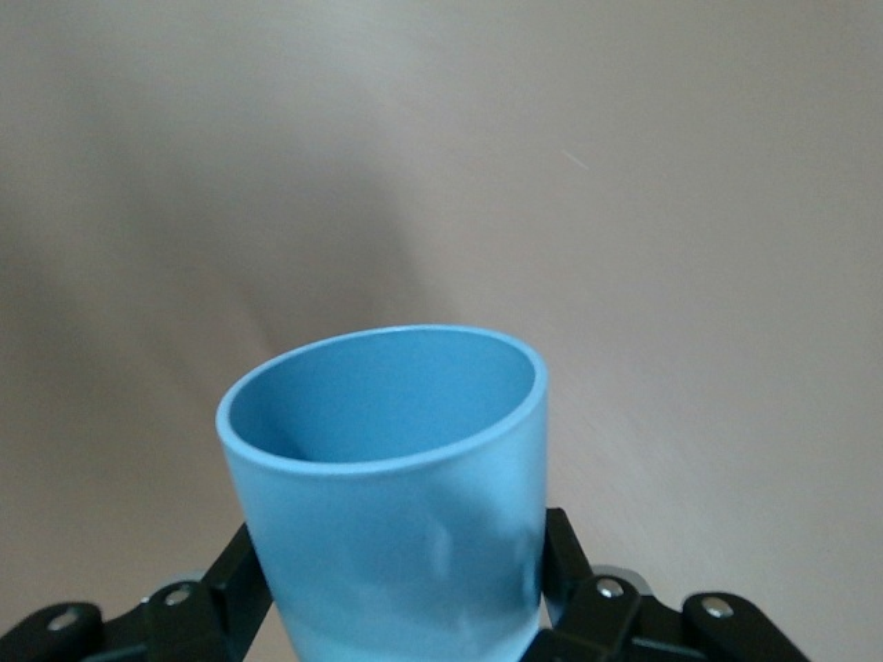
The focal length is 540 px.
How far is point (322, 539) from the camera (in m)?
0.099
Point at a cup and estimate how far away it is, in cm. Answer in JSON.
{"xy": [345, 527], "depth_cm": 9.6}
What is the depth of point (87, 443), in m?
0.317
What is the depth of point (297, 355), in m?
0.150
